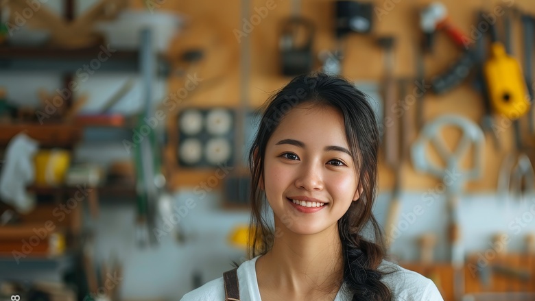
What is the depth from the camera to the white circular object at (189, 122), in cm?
311.1
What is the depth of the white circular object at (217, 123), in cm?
311.1
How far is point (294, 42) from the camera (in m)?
3.04
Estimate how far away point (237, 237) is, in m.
2.94
